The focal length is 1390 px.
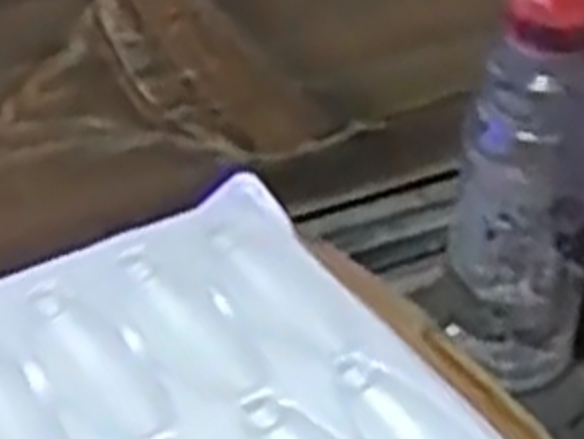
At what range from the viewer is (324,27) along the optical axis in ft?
3.830

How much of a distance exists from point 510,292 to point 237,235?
0.477 ft

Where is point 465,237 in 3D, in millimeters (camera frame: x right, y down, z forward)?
(80, 8, 646)

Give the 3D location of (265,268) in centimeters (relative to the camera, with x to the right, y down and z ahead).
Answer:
(-1.3, 2.4, 69.9)

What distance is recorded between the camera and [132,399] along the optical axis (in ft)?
2.055

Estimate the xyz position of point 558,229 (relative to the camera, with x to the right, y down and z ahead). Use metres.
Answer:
(0.122, 0.005, 0.646)

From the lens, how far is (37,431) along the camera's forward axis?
61.3cm

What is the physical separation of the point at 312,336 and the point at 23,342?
0.138m

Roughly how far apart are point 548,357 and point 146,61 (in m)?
0.454

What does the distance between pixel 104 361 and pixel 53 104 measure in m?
0.378

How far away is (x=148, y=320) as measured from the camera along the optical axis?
0.665 m

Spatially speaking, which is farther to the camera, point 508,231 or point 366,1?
point 366,1

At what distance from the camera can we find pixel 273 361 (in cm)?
65.5

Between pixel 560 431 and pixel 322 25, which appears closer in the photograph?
pixel 560 431

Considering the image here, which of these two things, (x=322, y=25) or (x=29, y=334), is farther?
(x=322, y=25)

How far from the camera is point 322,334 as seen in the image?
2.176ft

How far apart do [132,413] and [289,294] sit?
10.8 centimetres

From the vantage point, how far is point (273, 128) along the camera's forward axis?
38.36 inches

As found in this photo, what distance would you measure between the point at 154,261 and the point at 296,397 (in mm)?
111

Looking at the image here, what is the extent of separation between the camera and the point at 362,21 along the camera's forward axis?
1173mm

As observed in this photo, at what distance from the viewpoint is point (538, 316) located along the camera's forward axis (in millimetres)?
660
